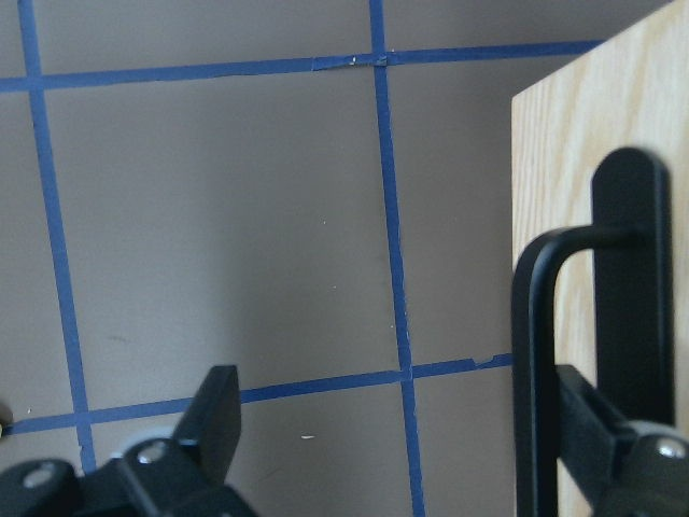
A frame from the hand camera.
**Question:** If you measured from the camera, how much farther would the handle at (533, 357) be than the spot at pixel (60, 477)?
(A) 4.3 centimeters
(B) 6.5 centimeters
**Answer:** A

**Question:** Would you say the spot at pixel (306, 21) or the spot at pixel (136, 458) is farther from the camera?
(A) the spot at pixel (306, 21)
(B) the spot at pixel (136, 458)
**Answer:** A

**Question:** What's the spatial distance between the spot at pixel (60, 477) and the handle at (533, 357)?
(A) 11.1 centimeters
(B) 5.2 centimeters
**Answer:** A

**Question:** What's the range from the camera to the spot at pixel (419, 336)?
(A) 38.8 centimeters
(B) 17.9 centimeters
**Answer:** A

